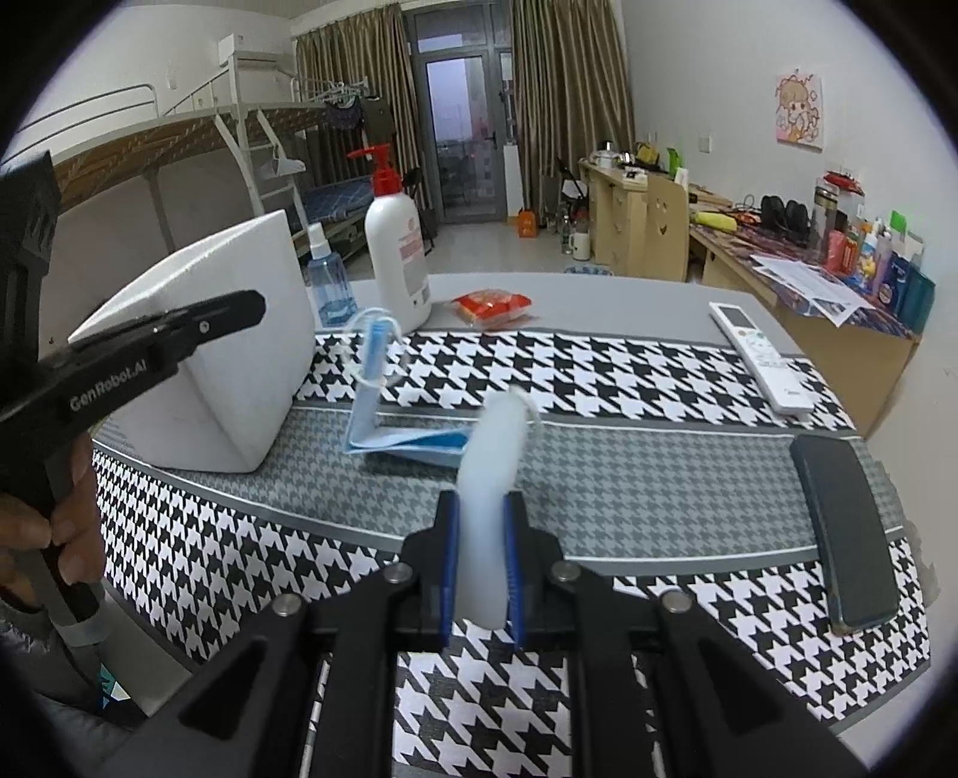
1. vertically in the picture, does the white pump bottle at (397, 252) go down or up to reach the white roll? Format: JSON
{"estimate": "down"}
2. If the white remote were picked up and set down at the white roll, which way would it have moved across the image: left or right? Format: JSON
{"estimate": "left"}
3. Compared to the red snack packet, does the blue spray bottle at (326, 280) lie to the left or the right in this wrist-camera image? Format: JSON
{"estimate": "left"}
4. Down or up in the picture: which way must the blue spray bottle at (326, 280) go to end up at the white roll? Format: JSON
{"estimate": "down"}
